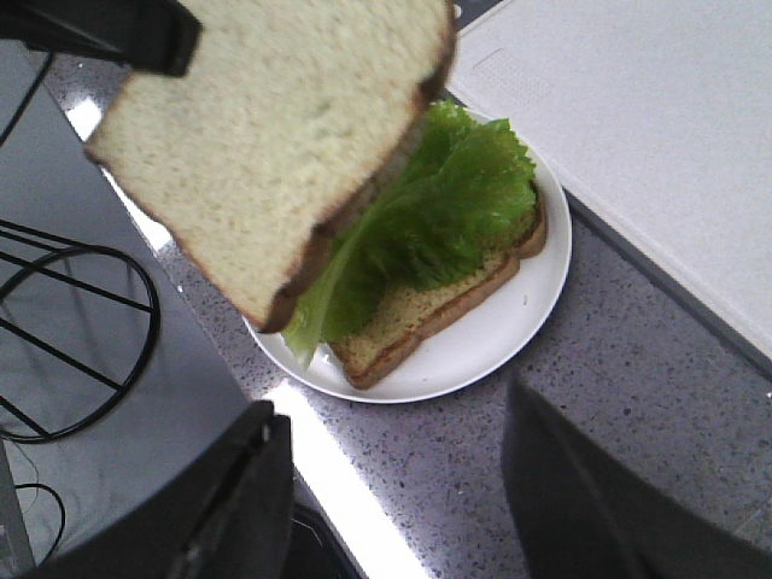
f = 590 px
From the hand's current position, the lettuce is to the right.
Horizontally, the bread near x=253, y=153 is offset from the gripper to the left.
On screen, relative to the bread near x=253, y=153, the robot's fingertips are lower.
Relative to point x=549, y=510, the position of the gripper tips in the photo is higher.
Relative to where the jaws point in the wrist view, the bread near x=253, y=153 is 3.7 centimeters up.
